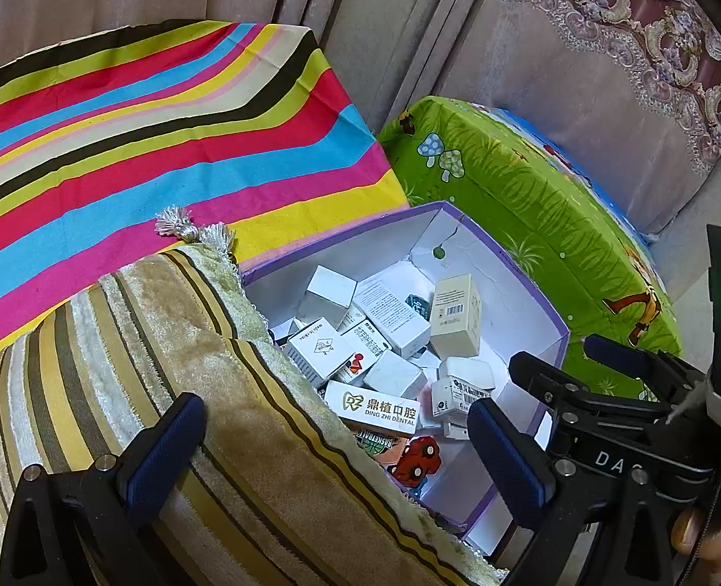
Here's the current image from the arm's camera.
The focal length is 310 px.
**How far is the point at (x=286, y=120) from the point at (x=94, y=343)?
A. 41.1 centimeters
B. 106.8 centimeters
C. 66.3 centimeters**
A. 41.1 centimeters

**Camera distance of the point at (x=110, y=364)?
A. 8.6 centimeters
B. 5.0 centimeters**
A. 8.6 centimeters

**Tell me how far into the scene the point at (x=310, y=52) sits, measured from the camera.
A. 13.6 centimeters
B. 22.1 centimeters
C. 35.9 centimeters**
C. 35.9 centimeters

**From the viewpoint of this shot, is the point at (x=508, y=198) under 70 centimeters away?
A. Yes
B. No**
A. Yes

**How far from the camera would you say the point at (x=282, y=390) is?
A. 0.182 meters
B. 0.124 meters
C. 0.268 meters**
B. 0.124 meters

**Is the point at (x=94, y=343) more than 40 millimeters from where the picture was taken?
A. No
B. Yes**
B. Yes

